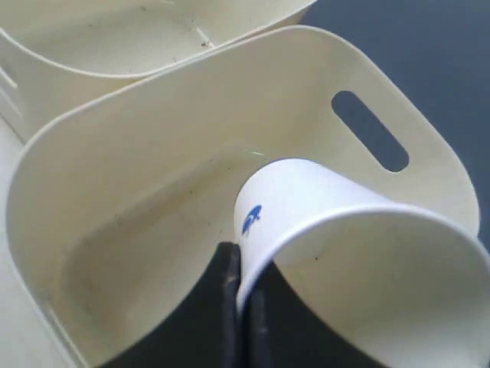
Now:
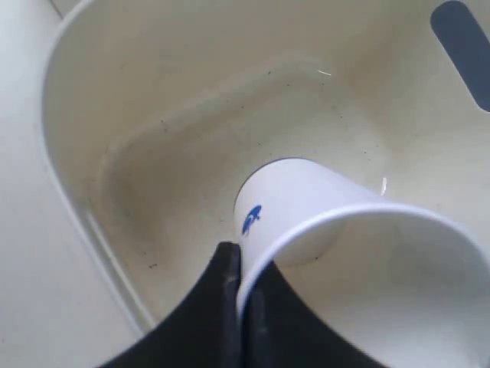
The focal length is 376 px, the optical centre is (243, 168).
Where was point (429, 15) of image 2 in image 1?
[330, 100]
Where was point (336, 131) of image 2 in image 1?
hidden
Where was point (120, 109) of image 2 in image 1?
[75, 209]
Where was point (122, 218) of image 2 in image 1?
[82, 313]
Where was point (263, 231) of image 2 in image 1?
moved
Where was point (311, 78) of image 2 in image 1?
[249, 159]
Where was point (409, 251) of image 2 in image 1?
[328, 295]
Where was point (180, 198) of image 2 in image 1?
[138, 284]
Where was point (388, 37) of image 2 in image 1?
[303, 121]
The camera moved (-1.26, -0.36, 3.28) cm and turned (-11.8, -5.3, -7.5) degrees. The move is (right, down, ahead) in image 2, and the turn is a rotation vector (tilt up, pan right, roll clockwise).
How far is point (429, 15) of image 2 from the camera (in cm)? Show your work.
Match in image 1: (330, 100)
Lens distortion: small
Without the rotation = (330, 100) rotated by (11.8, 5.3, 7.5) degrees = (388, 28)
Parallax in x = 388 - 429 = -41 px
Pixels from centre = 388 - 243 = 145 px
Depth = (focal length * move right - pixels from centre * move ahead) / parallax = (376 * (-1.26) - 145 * 3.28) / (-41) = (-473.76 - 475.6) / (-41) = -949.36 / (-41) = 23.2 cm
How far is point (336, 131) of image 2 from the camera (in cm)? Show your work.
Match in image 1: hidden, so can't triangulate
Depth by eye: about 30.5 cm
